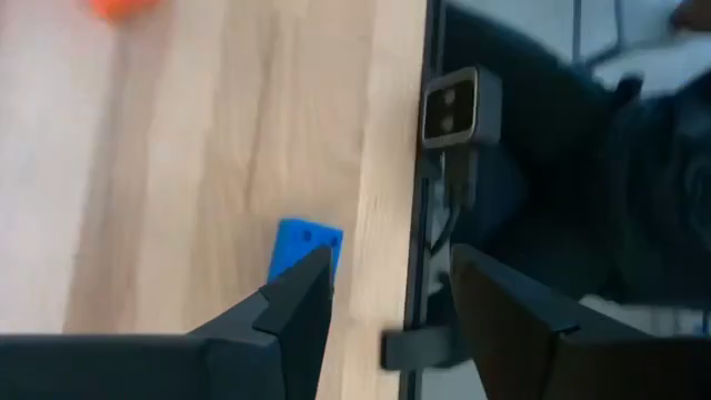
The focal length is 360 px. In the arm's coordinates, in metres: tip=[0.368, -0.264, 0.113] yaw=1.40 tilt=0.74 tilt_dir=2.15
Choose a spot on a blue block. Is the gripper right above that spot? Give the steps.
Blue block: at (302, 235)
Spot straight below the gripper: (265, 258)
Gap right in the image ≈ 0.014 m
Gap up in the image ≈ 0.013 m
Image right, in the arm's axes = (cos(yaw), sin(yaw)) = (cos(1.40), sin(1.40)) = (0.170, 0.985)
Image up, in the arm's axes = (-sin(yaw), cos(yaw)) = (-0.985, 0.170)
Move = gap right × image right + gap up × image up = 0.014 × (0.170, 0.985) + 0.013 × (-0.985, 0.170) = (-0.010, 0.016) m
Target = tip + move = (0.368, -0.264) + (-0.010, 0.016) = (0.358, -0.248) m
Length of the move = √((-0.010)² + 0.016²) = 0.019 m
Lined up (within 0.02 m)? 0.019 < 0.02, so yes
